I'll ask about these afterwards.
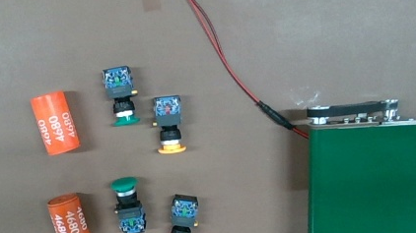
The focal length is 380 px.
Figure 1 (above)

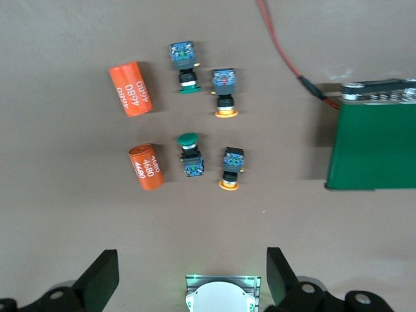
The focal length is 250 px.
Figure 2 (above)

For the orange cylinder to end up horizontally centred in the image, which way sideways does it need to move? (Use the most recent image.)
right

